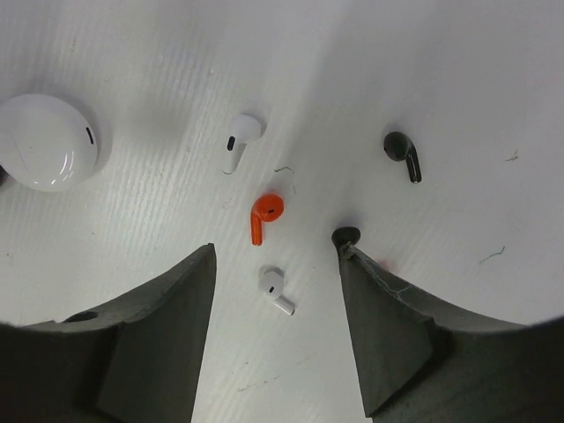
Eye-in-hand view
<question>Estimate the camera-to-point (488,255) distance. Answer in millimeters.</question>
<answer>204</answer>
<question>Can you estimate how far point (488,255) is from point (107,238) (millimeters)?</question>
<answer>228</answer>
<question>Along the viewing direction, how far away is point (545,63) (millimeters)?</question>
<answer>169</answer>
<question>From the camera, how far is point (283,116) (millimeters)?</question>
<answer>179</answer>
